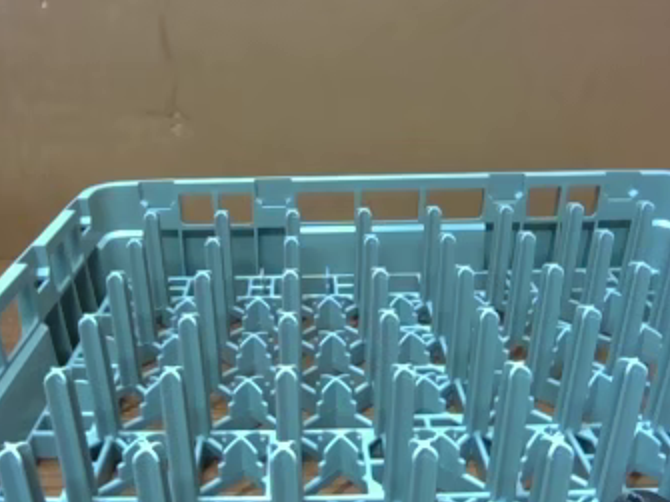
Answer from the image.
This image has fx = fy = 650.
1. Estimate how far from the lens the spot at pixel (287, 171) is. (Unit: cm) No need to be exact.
~61 cm.
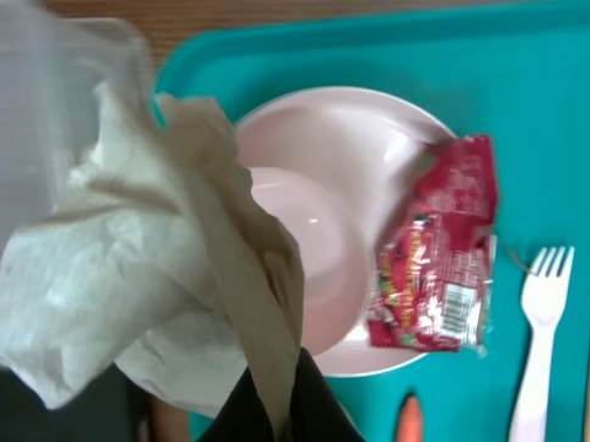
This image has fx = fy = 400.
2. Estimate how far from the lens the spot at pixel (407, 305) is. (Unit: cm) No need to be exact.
~24 cm.
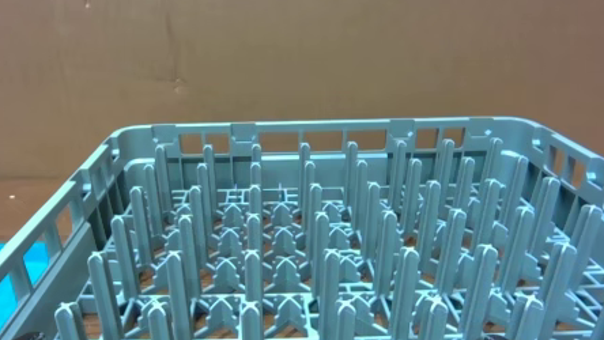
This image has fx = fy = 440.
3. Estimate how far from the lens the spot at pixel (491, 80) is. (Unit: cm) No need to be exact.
~61 cm.
